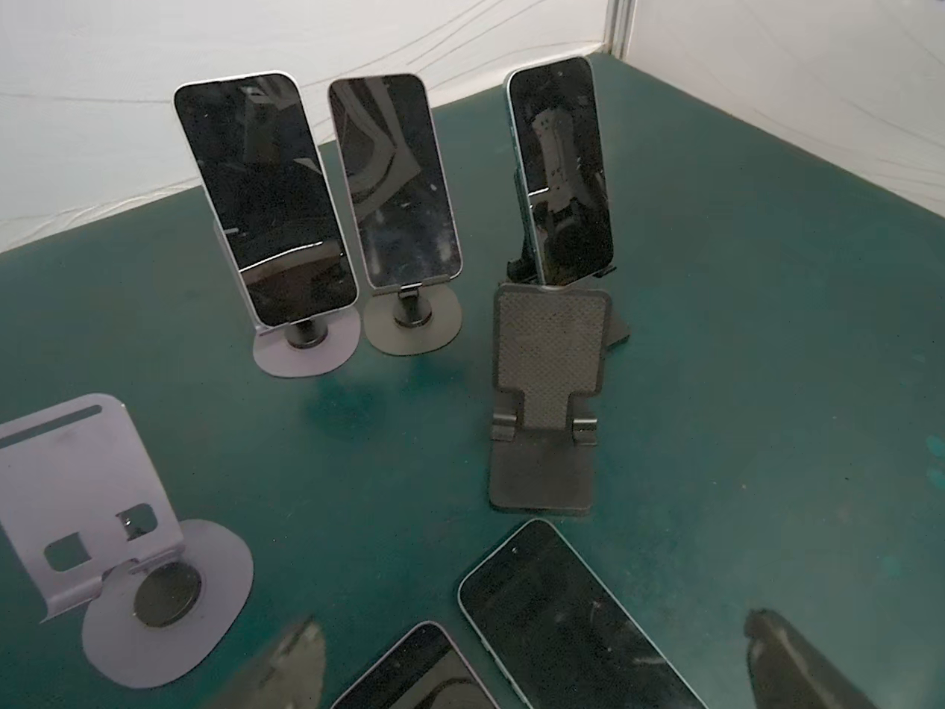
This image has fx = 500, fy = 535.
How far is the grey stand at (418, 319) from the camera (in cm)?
41.9
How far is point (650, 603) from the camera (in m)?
0.302
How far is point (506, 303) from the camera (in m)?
0.288
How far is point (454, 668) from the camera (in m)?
0.272
